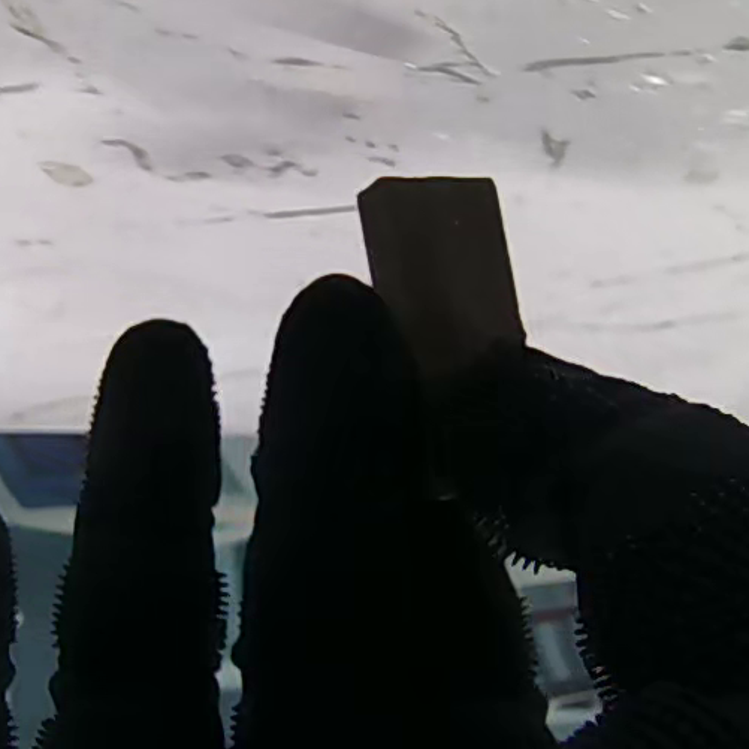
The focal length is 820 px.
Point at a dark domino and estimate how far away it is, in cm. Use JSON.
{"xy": [440, 269], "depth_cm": 11.2}
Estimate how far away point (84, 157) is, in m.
0.140
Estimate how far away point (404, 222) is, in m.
0.113
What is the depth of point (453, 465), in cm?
9.9
